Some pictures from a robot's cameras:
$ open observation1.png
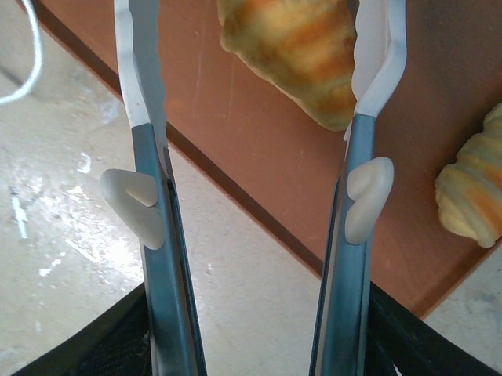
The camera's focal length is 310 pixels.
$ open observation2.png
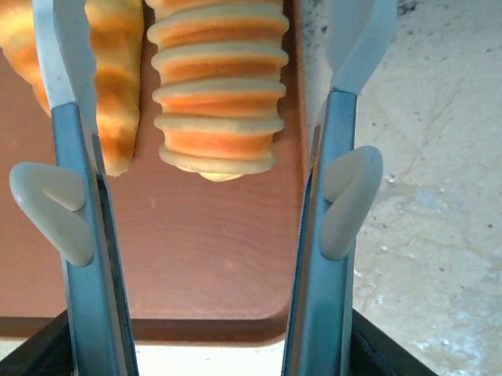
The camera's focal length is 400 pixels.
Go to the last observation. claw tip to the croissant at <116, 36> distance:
14.9 centimetres.
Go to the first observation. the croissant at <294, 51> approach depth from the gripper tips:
13.0 centimetres.
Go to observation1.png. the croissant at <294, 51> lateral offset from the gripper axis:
2.3 centimetres right.
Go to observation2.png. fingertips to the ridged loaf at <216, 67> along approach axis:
10.8 centimetres.
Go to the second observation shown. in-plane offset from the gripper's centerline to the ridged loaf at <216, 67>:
0.3 centimetres right and 3.9 centimetres up.
